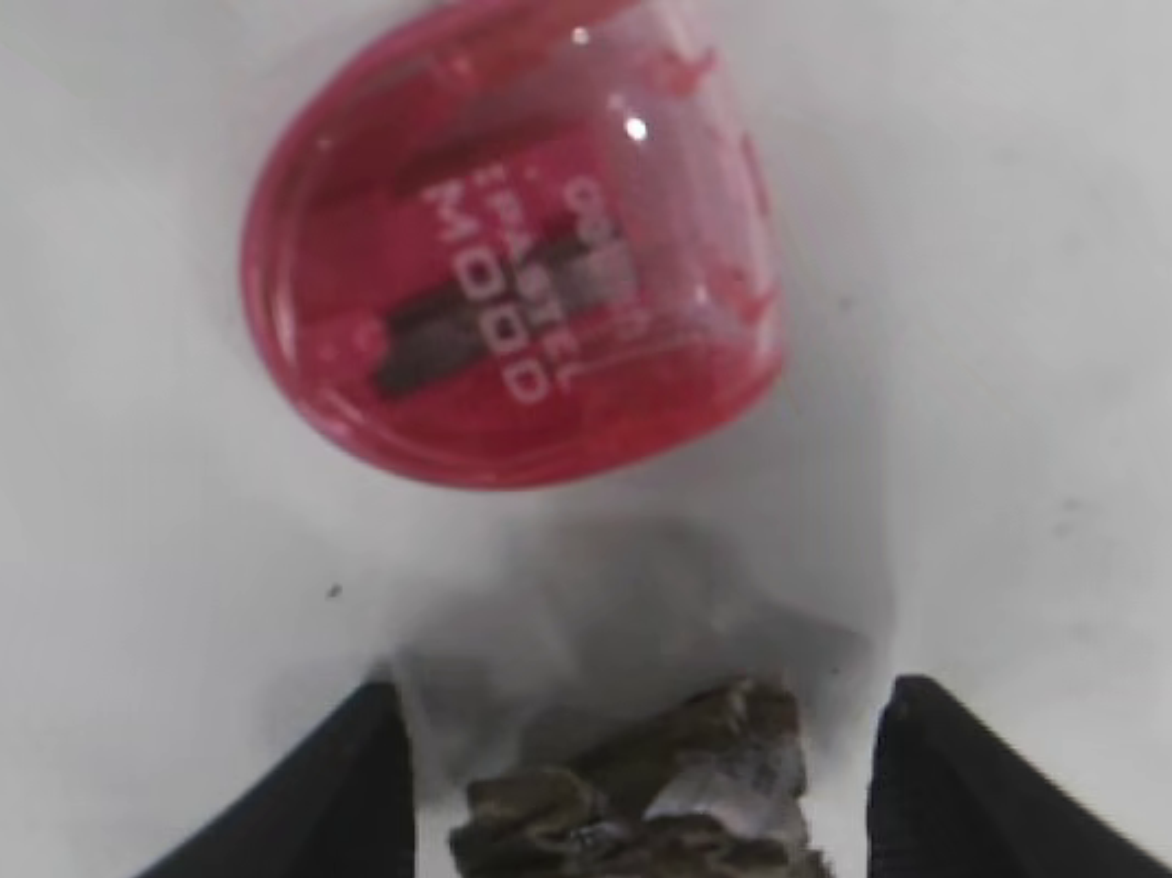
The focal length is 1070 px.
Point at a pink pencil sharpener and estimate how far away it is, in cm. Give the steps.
Position in the image: (516, 299)
Edge pixels: (240, 271), (768, 215)
Apparent size = √((768 − 240)² + (271 − 215)²) = 531 px
True size ≈ 4.2 cm
Depth = focal length × true size ÷ apparent size = 1070 × 4.2 ÷ 531 = 8.5 cm
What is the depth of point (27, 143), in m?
0.088
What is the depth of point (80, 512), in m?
0.104
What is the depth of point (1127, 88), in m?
0.098
